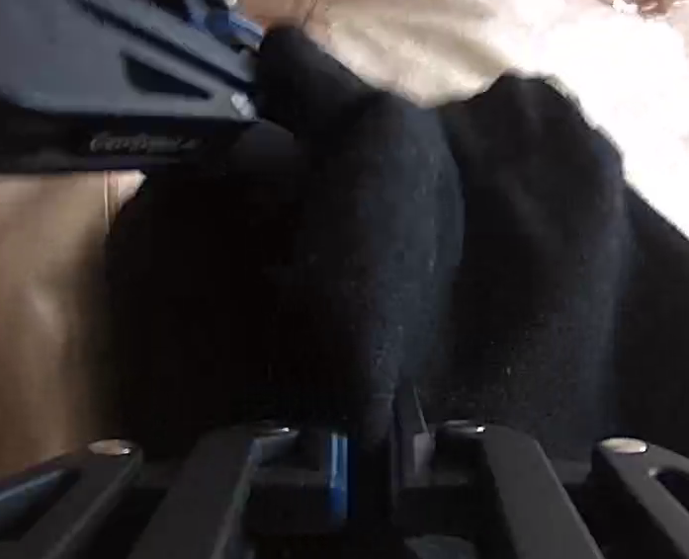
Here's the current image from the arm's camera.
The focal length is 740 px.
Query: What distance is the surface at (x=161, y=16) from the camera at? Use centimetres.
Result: 14.7 centimetres
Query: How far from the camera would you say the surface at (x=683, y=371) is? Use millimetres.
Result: 174 millimetres
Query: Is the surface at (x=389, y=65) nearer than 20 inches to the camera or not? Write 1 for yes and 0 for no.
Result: 1
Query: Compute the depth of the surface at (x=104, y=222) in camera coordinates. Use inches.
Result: 9.0 inches
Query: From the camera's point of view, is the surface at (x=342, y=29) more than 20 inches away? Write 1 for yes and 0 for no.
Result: 0
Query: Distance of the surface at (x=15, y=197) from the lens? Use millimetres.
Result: 227 millimetres
